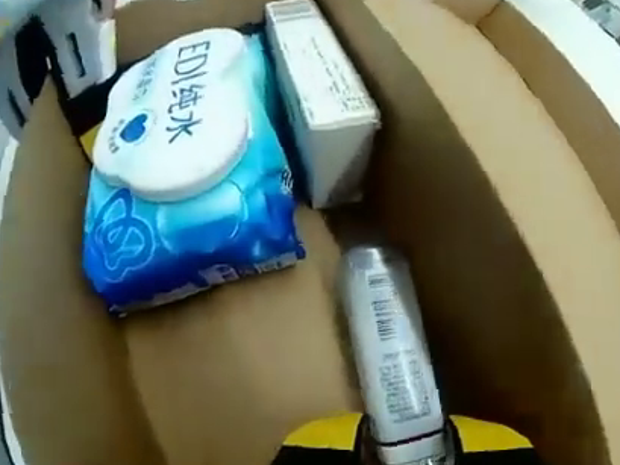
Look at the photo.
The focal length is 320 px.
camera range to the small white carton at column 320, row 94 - 4.6 in
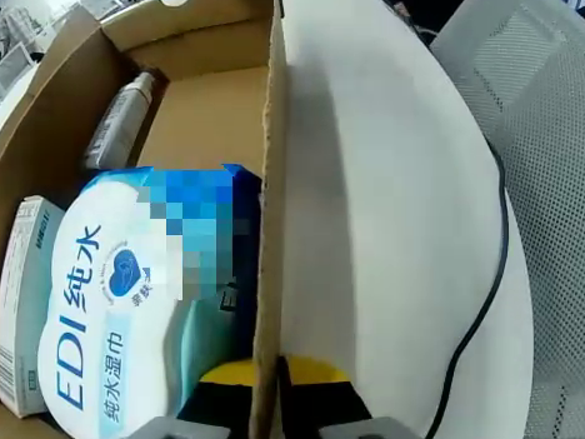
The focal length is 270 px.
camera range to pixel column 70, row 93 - 4.8 in
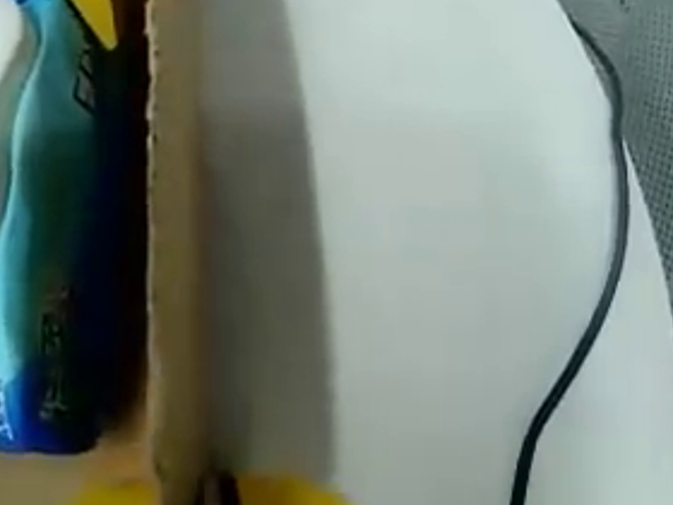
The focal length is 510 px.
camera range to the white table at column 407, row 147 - 6.3 in
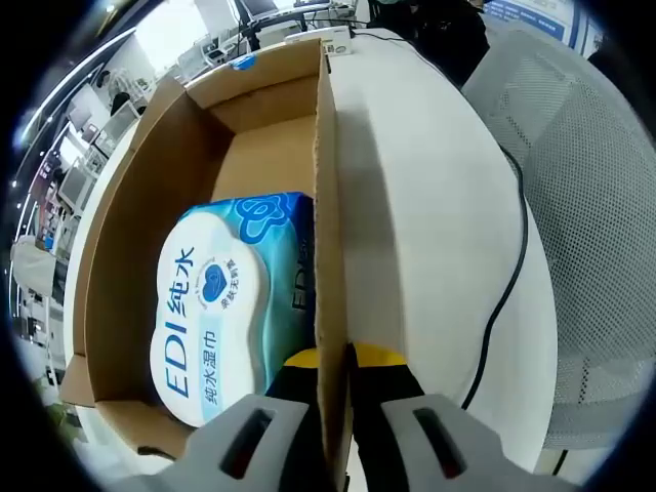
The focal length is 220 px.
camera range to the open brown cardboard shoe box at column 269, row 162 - 7.2 in
